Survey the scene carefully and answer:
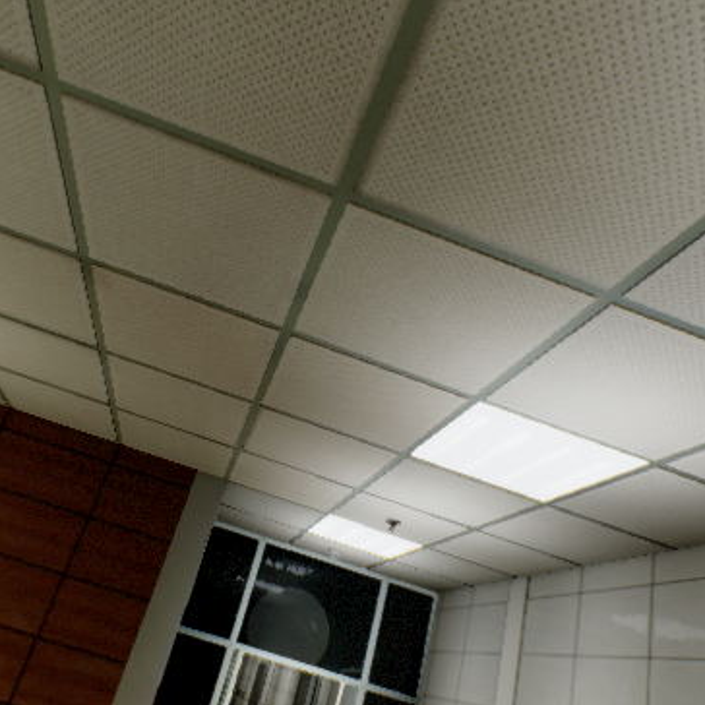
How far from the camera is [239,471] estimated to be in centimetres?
522

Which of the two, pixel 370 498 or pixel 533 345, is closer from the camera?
pixel 533 345

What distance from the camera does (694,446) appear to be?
305 centimetres

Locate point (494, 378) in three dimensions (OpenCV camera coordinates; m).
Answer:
(0.64, 0.13, 2.91)

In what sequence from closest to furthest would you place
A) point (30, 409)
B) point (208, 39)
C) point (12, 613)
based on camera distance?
point (208, 39), point (12, 613), point (30, 409)

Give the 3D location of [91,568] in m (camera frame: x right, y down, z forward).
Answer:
(-2.19, 1.82, 4.92)

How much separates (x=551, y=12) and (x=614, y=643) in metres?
4.39

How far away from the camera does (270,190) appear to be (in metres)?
2.19

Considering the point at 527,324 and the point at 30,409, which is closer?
the point at 527,324

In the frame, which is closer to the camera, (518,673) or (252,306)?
(252,306)

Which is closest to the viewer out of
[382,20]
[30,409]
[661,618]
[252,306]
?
[382,20]

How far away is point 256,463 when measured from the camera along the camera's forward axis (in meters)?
4.91

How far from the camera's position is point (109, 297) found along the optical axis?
3.11 metres

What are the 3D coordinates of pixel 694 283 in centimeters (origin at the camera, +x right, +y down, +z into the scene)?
(110, -21, 212)

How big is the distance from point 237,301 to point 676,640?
351 centimetres

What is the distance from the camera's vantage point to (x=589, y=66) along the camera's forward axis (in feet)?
5.20

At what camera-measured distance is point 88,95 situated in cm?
202

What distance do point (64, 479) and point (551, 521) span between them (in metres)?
3.97

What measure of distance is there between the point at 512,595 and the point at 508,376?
3.90 m

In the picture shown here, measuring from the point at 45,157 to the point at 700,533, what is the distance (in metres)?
4.11

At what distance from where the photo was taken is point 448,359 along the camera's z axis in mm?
2863

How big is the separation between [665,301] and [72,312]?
2858 millimetres

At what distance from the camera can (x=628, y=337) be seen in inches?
95.9
